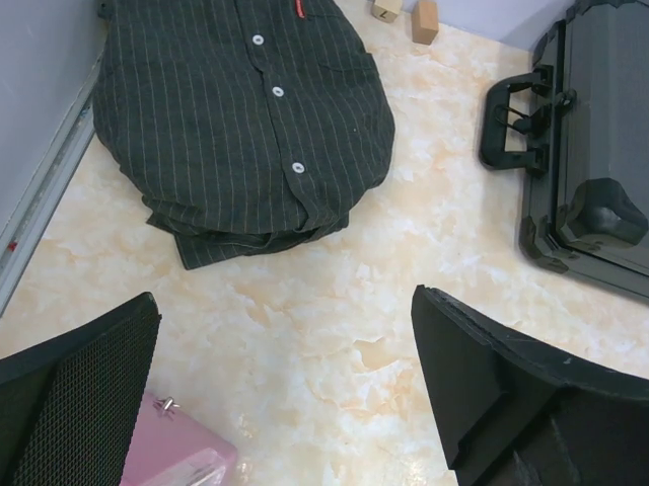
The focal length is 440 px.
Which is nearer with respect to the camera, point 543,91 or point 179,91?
point 179,91

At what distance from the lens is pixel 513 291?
470 mm

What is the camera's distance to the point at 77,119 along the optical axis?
45.3 cm

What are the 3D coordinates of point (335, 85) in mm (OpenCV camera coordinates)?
(10, -162, 452)

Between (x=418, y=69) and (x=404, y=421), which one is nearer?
(x=404, y=421)

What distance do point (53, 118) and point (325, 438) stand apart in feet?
1.39

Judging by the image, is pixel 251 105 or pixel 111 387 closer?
pixel 111 387

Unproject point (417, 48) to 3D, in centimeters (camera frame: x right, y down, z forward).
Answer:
(11.9, -25.3, 57.6)

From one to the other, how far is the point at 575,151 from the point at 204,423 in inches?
16.80

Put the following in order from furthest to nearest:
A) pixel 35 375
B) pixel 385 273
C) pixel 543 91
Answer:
pixel 543 91 → pixel 385 273 → pixel 35 375

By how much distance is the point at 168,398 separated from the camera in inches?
13.46

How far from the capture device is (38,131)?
42.8cm

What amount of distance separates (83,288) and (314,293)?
0.689 feet

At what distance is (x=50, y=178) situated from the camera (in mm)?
421

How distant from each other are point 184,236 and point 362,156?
18.2 centimetres

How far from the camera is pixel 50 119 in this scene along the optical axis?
0.44m

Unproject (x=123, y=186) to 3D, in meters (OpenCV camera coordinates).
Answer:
(-0.198, -0.055, 0.416)

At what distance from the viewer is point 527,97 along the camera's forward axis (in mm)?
565

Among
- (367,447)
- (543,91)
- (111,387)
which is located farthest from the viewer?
(543,91)

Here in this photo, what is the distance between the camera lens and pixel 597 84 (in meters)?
0.46

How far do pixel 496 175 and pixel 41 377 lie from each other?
0.52 metres

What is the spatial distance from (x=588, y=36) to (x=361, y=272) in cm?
36.2

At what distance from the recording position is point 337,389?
0.39 metres
